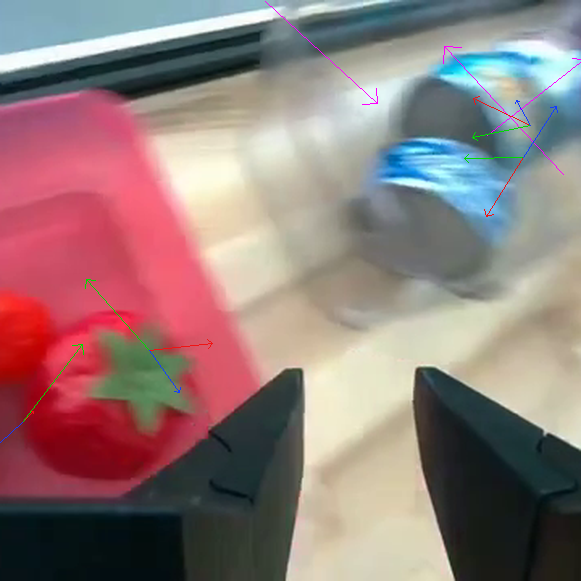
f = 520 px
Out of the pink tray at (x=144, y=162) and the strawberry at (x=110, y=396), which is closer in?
strawberry
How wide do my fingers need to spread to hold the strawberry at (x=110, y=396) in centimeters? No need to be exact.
6
